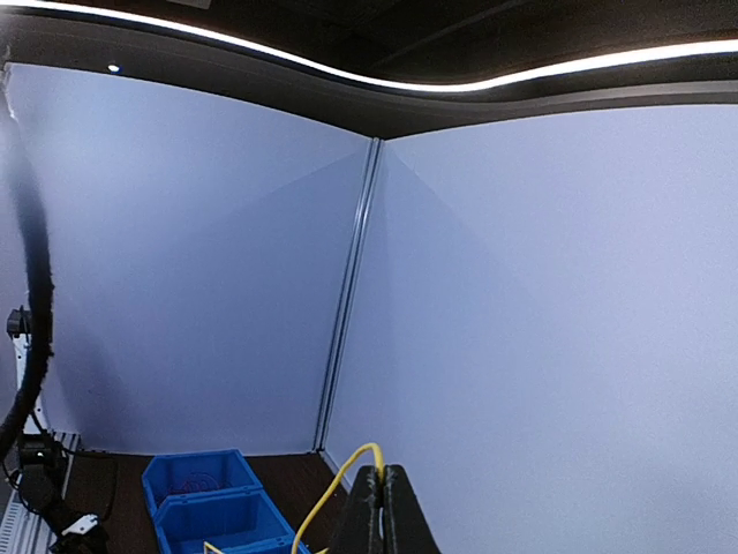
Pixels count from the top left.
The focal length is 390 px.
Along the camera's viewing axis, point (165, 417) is 91.0 centimetres out.
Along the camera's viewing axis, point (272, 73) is 294.7 centimetres out.
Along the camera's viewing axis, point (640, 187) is 43.7 centimetres out.
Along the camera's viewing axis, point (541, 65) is 209.2 centimetres out.
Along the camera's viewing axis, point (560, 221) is 55.3 centimetres out.
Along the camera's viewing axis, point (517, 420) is 57.6 centimetres out.
